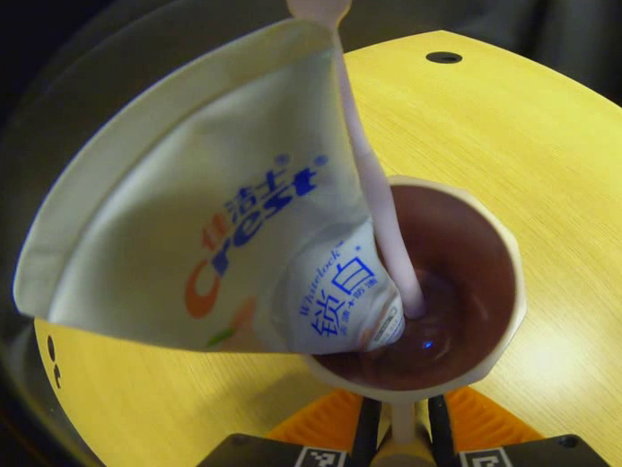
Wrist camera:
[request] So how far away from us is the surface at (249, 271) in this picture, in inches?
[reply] That's 2.2 inches.
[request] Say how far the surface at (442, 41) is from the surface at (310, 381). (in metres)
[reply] approx 0.562 metres
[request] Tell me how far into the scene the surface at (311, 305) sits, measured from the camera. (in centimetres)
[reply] Roughly 6.7 centimetres.
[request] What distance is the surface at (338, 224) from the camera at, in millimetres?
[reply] 62 millimetres or so.
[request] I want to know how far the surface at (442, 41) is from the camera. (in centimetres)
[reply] 35.7 centimetres or so.
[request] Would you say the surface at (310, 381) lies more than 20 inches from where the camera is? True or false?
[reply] false
